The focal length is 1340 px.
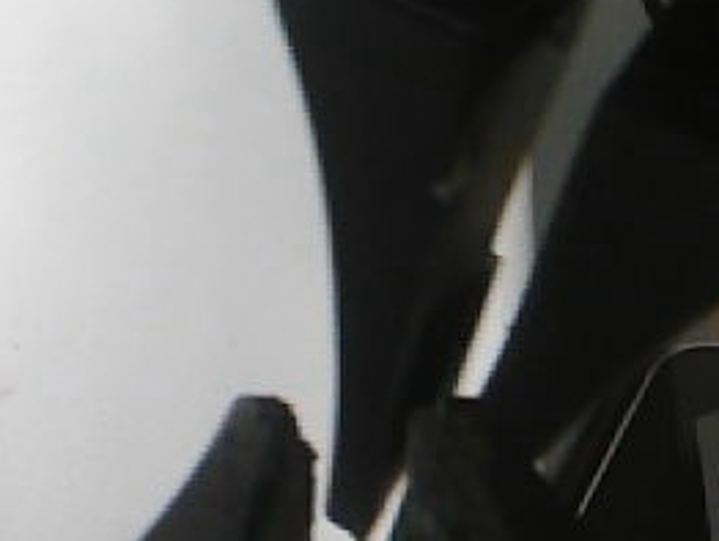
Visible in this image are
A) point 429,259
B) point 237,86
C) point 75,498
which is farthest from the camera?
point 237,86

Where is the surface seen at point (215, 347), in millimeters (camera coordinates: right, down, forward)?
(-30, 16, 284)

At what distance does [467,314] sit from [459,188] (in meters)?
0.023

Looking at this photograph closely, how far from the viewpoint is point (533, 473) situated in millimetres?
110

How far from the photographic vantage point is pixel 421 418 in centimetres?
12.5

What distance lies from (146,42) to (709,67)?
8.85 inches

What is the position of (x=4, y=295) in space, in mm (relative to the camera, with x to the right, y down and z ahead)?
(-76, 5, 288)

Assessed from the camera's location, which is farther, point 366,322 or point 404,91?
point 366,322

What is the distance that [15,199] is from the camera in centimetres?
29.6

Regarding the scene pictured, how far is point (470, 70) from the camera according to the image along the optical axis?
110 mm

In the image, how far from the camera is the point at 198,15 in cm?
31.5

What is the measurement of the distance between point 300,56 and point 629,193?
3.2cm

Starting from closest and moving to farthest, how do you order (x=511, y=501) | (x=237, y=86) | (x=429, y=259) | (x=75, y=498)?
(x=511, y=501) < (x=429, y=259) < (x=75, y=498) < (x=237, y=86)

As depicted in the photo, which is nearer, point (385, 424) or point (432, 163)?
point (432, 163)

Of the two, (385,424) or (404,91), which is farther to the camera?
(385,424)

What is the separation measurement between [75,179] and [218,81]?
0.040 m

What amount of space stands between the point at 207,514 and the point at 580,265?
1.62 inches

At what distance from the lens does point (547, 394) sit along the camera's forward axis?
0.438 feet

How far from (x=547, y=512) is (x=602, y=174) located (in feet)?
0.095

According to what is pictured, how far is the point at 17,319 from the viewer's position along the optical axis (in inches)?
11.25

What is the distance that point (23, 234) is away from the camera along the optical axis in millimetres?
293

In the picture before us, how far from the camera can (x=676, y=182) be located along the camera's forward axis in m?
0.110

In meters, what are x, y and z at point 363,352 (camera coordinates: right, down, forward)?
(0.000, 0.008, 0.138)
